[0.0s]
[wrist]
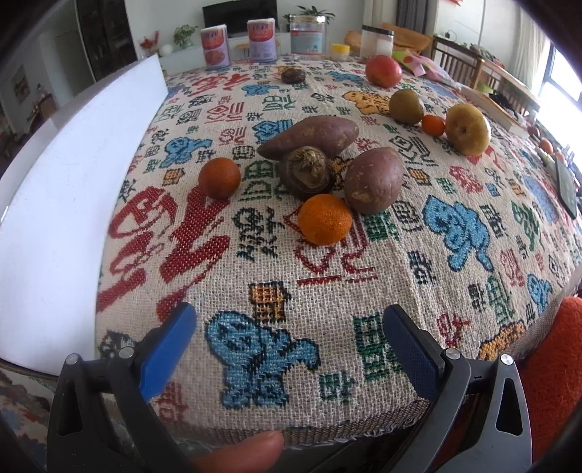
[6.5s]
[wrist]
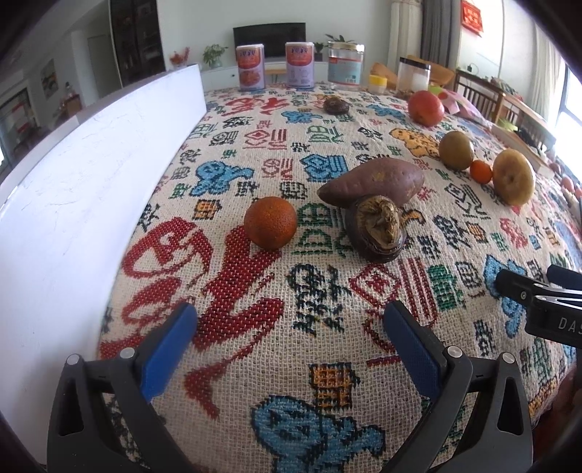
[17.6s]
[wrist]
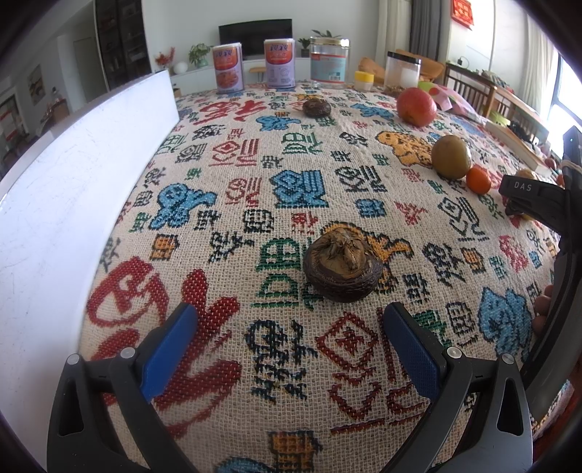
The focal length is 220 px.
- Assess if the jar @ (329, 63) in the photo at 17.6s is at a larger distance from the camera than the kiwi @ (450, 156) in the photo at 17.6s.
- yes
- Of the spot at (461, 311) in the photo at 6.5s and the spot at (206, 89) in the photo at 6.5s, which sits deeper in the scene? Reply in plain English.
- The spot at (206, 89) in the photo at 6.5s is further.
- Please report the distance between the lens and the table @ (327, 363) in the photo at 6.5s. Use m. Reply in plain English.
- Depth: 0.094 m.
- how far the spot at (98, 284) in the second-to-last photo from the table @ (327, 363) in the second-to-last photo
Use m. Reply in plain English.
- approx 0.145 m
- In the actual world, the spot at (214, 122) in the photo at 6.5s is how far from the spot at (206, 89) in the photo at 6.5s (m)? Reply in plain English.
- Close to 2.777 m.
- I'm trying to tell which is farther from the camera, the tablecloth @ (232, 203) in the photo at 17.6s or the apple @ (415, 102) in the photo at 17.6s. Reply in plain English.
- The apple is deeper.
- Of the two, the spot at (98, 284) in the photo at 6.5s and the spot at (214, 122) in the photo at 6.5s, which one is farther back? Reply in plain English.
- The spot at (214, 122) in the photo at 6.5s sits farther back.
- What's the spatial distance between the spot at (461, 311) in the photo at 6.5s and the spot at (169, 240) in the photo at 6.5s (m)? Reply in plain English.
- That's roughly 0.201 m.
